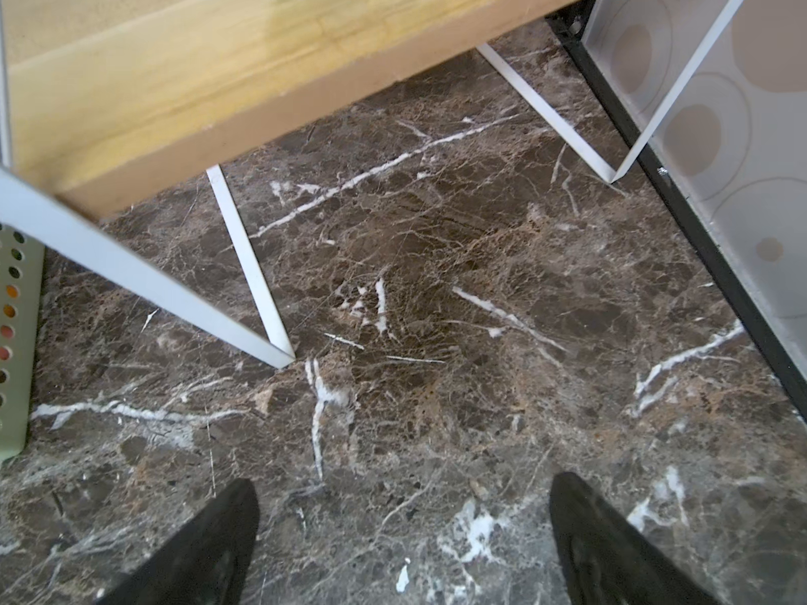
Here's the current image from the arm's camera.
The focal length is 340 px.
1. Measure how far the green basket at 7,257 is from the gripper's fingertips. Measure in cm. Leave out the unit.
33.0
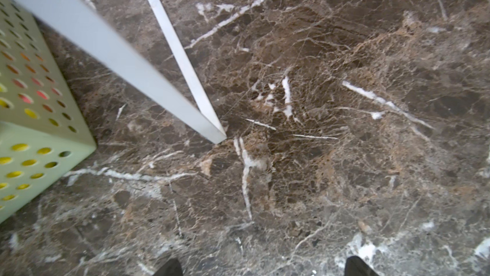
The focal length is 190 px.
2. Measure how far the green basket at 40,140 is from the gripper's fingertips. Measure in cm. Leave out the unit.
19.0
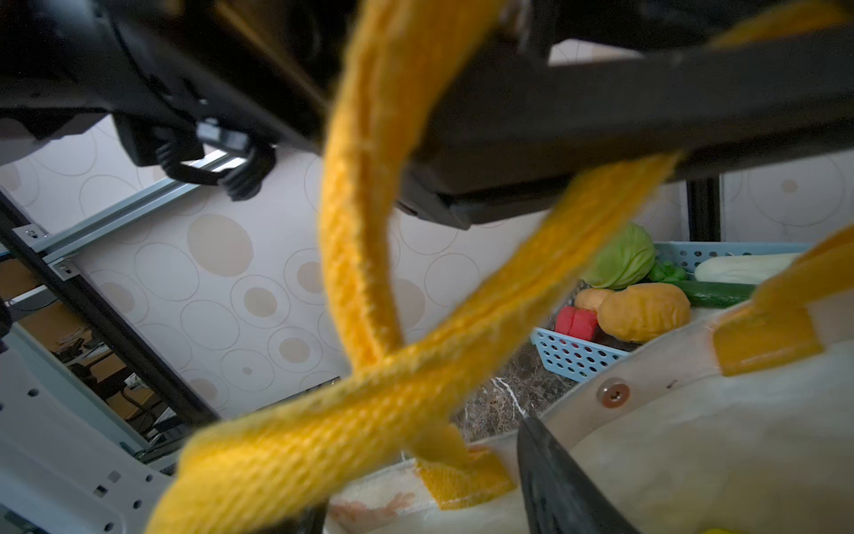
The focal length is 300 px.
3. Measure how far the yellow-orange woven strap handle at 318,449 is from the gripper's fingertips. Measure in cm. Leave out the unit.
6.2
